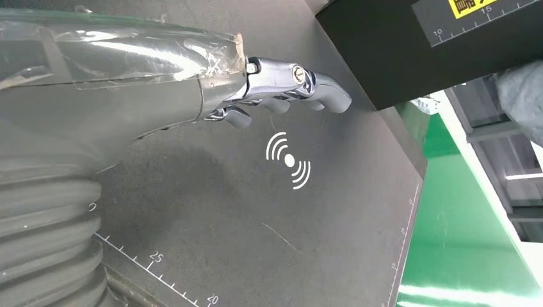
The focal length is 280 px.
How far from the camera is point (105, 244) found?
0.14 meters
